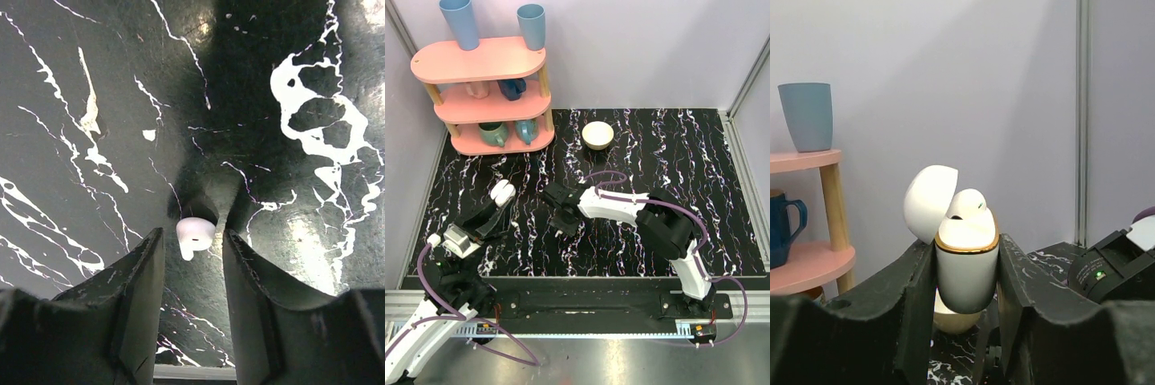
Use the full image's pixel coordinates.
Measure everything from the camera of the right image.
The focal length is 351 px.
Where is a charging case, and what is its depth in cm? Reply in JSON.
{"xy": [966, 274], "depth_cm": 11.4}
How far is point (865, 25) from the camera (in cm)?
67.8
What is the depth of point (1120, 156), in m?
0.962
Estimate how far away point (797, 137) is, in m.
0.550
